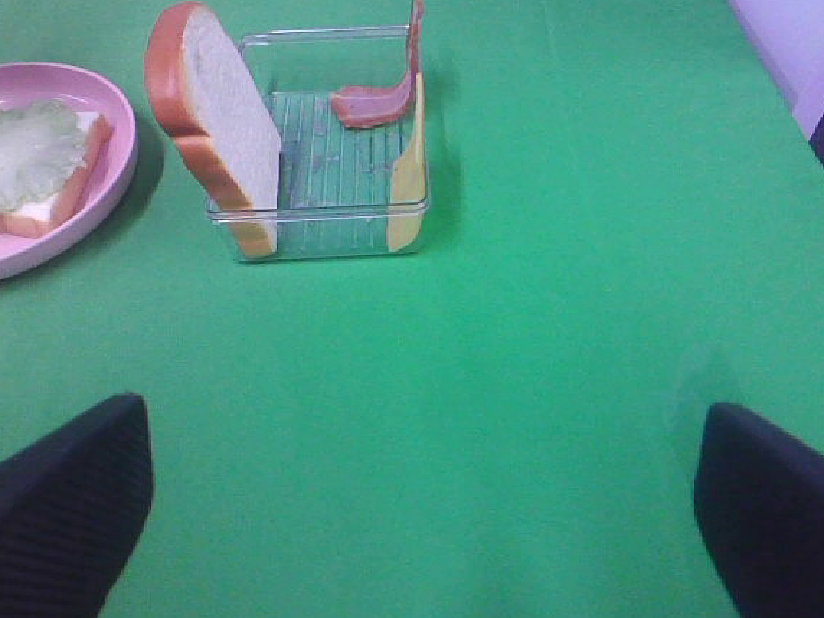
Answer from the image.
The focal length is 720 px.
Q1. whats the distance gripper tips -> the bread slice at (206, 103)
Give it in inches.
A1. About 12.6 in.

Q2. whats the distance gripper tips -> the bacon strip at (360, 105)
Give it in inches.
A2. About 17.7 in.

